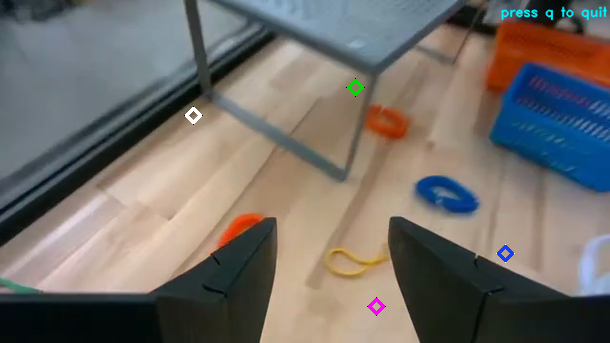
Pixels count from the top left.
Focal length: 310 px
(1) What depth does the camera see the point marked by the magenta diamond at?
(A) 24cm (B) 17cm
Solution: A
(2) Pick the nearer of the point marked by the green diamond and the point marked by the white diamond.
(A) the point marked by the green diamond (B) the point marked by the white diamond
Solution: B
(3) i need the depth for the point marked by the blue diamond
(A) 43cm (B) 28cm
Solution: B
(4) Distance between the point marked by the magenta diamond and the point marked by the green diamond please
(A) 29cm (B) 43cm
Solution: A
